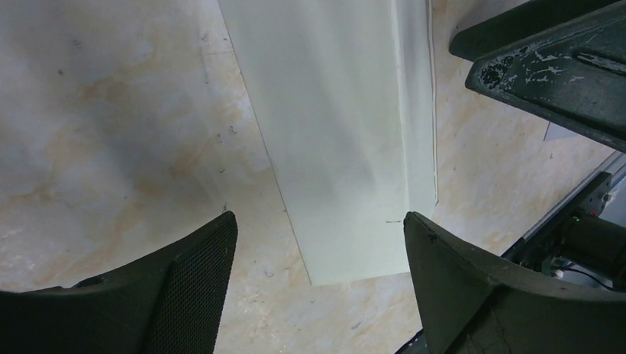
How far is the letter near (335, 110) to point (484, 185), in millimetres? About 179 millimetres.
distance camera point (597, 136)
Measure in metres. About 0.117 metres.
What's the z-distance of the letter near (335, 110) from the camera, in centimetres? About 17.4 centimetres.
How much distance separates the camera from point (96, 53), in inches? About 4.5 inches.
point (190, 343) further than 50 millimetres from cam Yep.
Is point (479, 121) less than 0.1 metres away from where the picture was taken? Nope.
